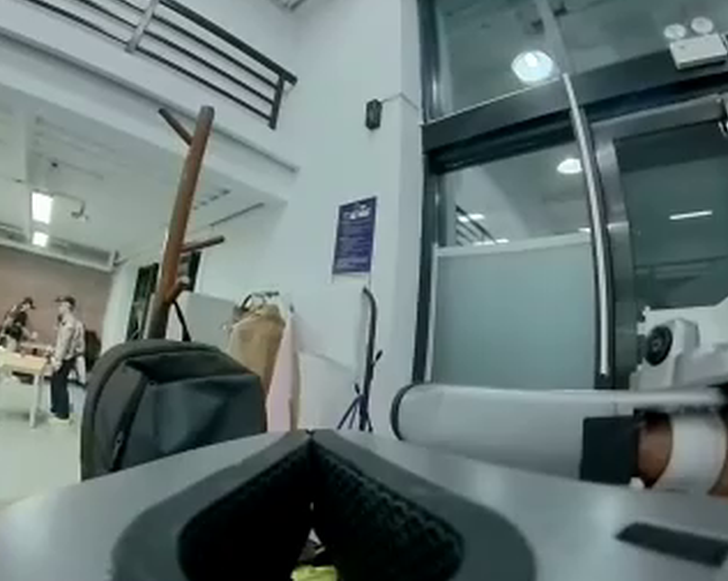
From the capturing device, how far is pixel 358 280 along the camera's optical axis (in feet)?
6.53

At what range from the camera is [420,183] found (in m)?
2.13

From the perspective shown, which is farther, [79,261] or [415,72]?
[79,261]

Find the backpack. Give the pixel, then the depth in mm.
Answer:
(169,402), 430 mm

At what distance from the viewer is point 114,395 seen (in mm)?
362

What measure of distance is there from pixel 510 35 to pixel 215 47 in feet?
7.52

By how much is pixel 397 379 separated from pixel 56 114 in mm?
2518

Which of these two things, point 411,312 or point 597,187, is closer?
point 597,187

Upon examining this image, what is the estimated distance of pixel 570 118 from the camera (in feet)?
5.41

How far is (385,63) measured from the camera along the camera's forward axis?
7.144 feet

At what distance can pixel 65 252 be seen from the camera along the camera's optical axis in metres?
4.37

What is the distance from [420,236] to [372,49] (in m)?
1.52

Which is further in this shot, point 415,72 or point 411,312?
point 415,72

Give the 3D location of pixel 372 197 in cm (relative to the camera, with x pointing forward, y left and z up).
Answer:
(204.7, -5.6, 55.9)

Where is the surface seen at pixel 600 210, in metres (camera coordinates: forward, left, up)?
(1.487, -1.112, 0.350)

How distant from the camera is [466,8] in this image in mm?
2337

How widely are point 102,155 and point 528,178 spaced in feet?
10.84

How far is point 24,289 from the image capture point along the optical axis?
153.05 inches
